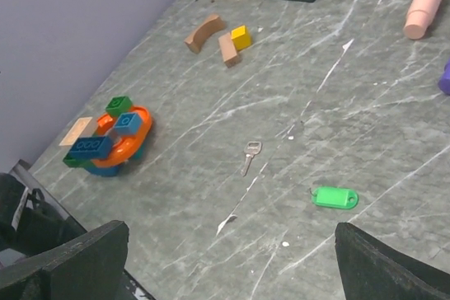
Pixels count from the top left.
Measured at the fingertips, my distance to the key at <250, 157> is 32.3 cm.
